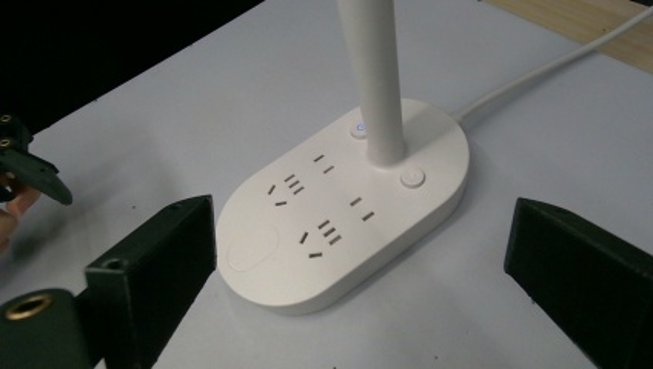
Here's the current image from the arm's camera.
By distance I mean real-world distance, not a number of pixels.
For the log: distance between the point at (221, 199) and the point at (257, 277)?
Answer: It comes to 99 millimeters.
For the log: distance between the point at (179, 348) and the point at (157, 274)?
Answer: It comes to 184 millimeters.
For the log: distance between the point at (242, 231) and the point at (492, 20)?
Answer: It comes to 291 millimeters.
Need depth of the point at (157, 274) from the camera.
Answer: The camera is 67 millimeters from the point at (157, 274).
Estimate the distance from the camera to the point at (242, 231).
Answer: Estimated at 215 millimeters.
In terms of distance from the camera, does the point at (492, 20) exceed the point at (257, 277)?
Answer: yes
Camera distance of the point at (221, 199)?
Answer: Approximately 273 millimeters.
